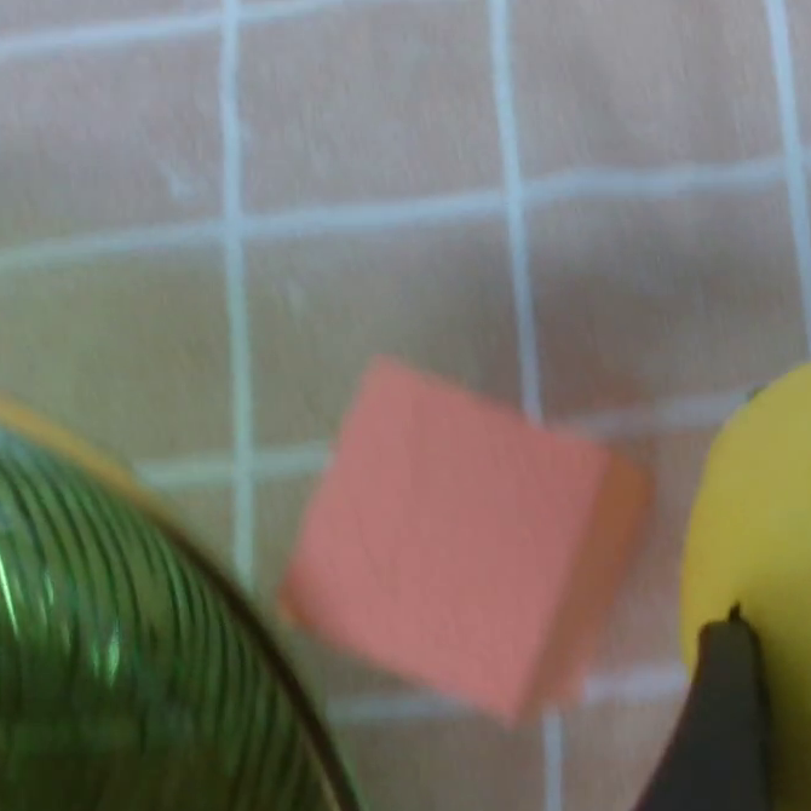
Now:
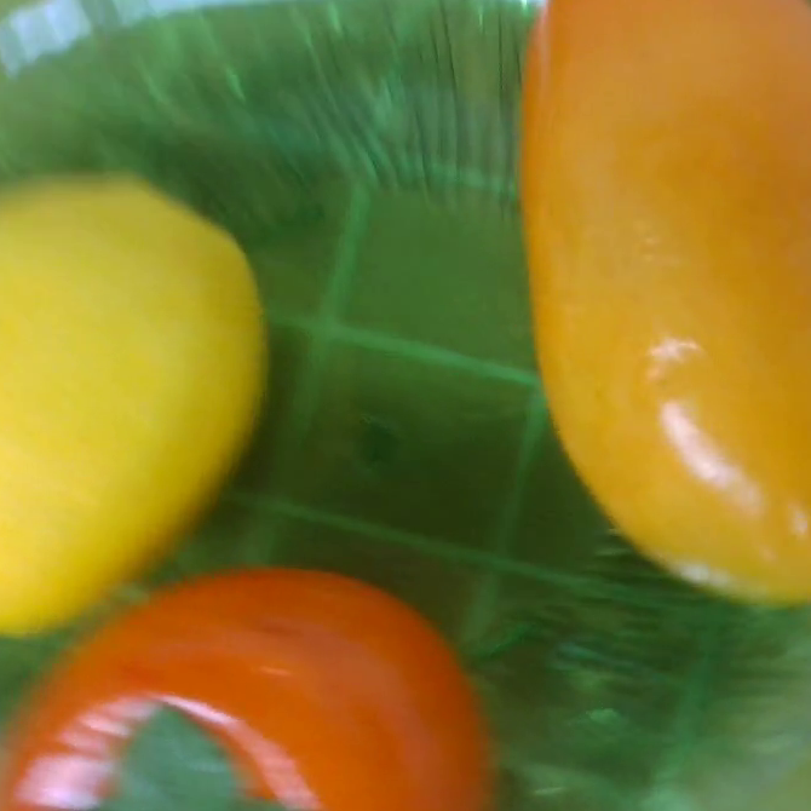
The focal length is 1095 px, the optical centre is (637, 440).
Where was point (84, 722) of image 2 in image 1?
out of view
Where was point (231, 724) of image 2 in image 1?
out of view
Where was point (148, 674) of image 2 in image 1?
out of view
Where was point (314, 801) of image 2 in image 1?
out of view
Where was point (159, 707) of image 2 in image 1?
out of view
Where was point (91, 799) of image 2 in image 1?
out of view
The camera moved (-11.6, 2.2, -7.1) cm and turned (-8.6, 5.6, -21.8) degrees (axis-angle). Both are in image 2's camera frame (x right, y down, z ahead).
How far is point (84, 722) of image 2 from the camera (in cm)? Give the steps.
Same point in image 1: out of view, so can't triangulate
Depth ≈ 18.2 cm
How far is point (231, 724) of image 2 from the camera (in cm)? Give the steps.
Same point in image 1: out of view, so can't triangulate
Depth ≈ 17.9 cm
